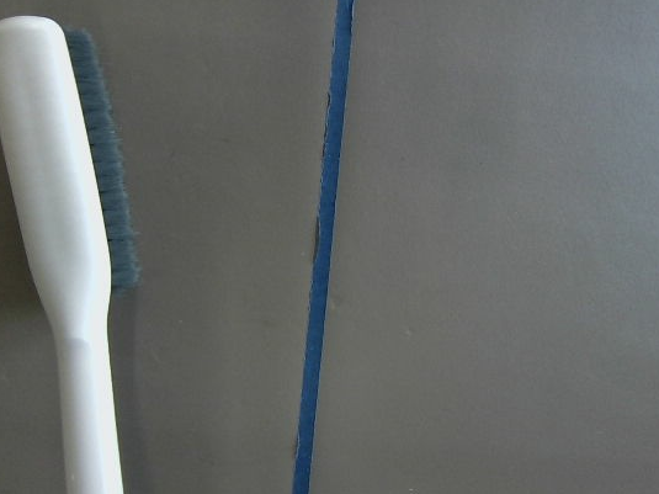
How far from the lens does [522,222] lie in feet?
1.117

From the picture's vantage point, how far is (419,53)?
0.327m

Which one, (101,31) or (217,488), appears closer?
(101,31)

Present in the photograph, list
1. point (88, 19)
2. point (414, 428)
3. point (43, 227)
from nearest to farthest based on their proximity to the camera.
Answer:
point (43, 227)
point (88, 19)
point (414, 428)

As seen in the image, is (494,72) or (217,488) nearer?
(494,72)

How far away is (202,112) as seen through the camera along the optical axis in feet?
1.082

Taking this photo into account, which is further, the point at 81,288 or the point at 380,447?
the point at 380,447

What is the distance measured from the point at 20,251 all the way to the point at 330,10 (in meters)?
0.229

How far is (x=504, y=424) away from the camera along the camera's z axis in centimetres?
35.4

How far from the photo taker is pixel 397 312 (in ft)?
1.132

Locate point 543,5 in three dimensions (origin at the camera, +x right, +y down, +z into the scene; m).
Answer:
(0.124, -0.140, 0.325)

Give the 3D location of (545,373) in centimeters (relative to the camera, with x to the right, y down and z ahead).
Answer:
(13.4, 7.9, 35.2)

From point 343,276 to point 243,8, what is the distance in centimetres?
16.5

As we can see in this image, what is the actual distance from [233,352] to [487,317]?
15.6 centimetres

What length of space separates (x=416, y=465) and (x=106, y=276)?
0.218 meters

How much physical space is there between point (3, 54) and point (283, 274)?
183 mm

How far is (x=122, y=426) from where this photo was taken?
350mm

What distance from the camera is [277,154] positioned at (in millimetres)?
333

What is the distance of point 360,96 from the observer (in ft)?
1.082

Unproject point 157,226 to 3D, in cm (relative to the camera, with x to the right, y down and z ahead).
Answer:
(-10.1, -1.2, 33.8)

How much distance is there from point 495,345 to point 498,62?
17.0 cm

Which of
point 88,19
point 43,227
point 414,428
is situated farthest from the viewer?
point 414,428

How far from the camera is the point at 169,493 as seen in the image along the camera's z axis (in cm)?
35.5
